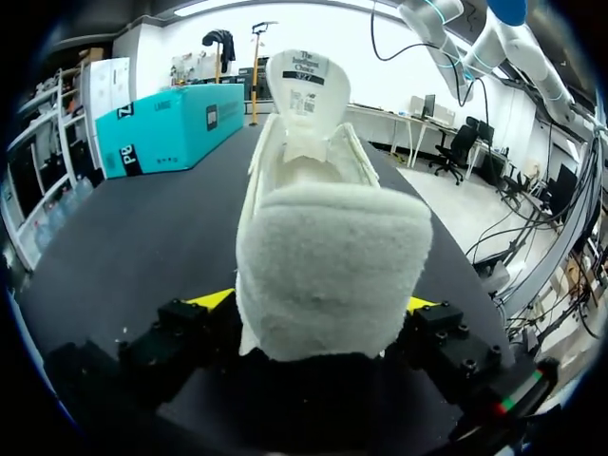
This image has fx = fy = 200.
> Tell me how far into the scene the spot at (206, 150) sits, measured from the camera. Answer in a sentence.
I'd estimate 0.37 m.
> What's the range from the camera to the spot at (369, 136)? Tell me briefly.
Maybe 3.02 m.
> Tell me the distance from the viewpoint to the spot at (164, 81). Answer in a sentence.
Its depth is about 2.08 m.
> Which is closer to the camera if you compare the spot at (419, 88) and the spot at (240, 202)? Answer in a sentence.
The spot at (240, 202) is the nearer one.
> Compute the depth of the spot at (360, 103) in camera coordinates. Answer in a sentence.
It's about 2.64 m away.
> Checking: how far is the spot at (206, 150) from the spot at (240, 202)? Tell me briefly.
roughly 0.23 m
